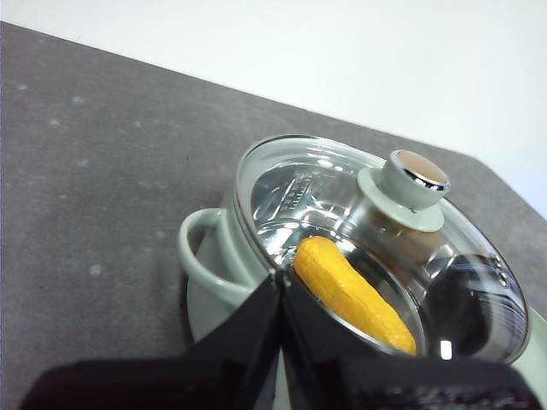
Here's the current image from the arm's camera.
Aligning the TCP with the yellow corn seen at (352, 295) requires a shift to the right.
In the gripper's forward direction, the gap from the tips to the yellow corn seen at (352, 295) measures 6 inches.
